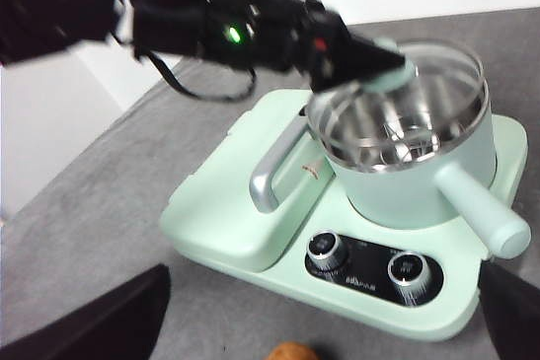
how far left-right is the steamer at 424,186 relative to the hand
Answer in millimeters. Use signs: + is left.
-83
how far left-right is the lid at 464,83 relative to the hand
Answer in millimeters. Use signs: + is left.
-125
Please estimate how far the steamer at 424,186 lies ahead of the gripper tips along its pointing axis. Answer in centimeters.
23.2
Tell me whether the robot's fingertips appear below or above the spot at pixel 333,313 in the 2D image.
above
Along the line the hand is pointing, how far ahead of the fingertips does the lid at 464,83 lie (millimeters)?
293
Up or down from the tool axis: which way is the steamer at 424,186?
down
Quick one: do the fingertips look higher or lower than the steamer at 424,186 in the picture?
lower
